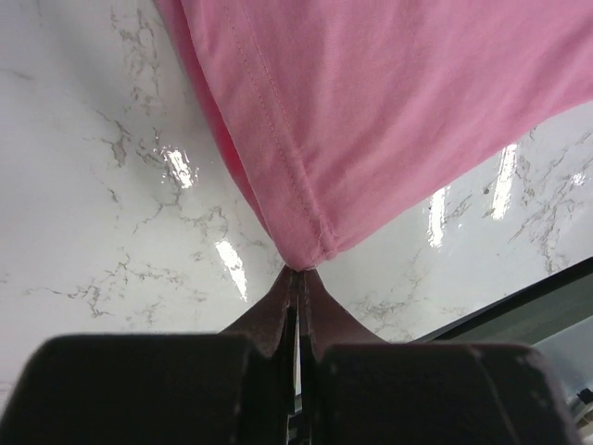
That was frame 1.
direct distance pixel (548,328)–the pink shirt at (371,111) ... 17.0 inches
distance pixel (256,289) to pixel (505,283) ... 9.9 inches
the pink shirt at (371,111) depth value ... 6.8 inches
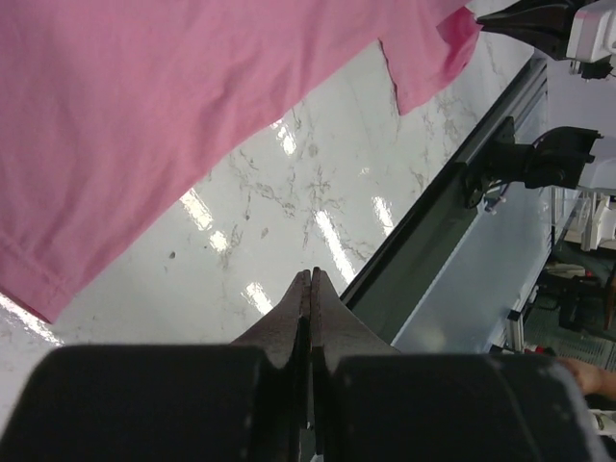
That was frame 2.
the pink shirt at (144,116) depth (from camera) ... 9.8 inches
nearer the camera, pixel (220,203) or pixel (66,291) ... pixel (66,291)
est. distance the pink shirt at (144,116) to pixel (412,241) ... 15.2 inches
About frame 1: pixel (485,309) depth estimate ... 14.4 inches
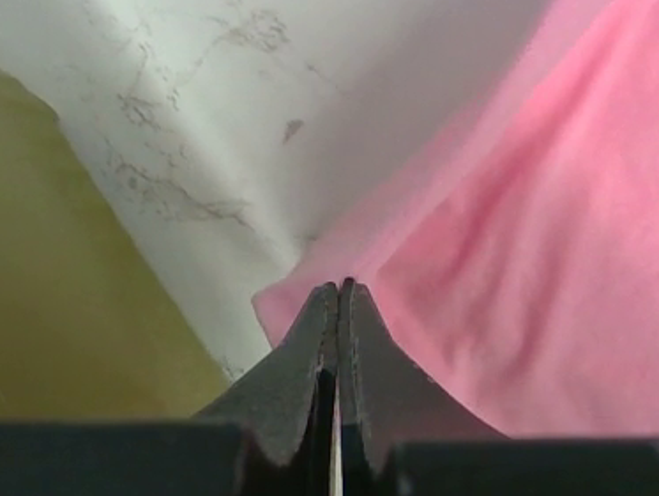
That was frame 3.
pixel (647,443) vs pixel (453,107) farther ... pixel (453,107)
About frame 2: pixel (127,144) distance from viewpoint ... 9.6 inches
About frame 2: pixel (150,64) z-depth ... 9.7 inches
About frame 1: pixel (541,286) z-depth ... 15.1 inches
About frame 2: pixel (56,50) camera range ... 8.2 inches
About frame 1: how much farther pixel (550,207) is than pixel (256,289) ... 2.4 inches
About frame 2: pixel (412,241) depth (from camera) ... 20.8 inches
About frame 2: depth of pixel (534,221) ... 37.1 inches
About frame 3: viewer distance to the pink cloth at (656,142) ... 10.5 inches
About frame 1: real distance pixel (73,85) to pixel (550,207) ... 12.9 inches
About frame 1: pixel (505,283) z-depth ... 13.6 inches
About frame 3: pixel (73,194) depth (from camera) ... 10.7 inches
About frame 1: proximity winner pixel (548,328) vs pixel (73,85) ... pixel (73,85)
